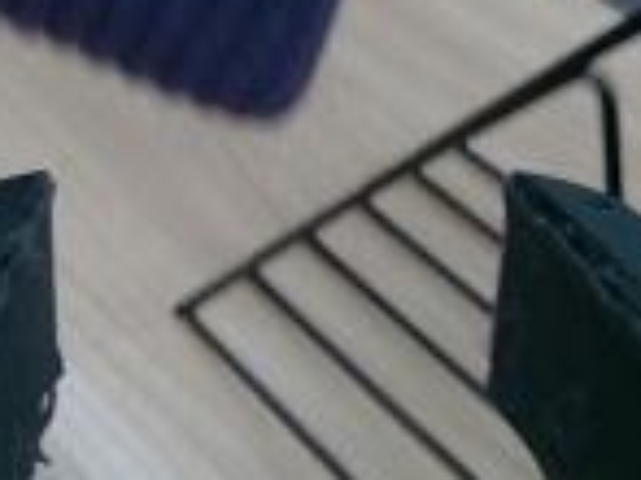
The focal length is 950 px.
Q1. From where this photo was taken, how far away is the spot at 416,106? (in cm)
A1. 44.4

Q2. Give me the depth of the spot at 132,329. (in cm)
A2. 33.7

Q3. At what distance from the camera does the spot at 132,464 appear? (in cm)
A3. 30.4

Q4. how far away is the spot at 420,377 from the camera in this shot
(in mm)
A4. 348

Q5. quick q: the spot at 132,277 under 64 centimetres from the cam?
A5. Yes

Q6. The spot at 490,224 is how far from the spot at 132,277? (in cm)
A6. 15.0

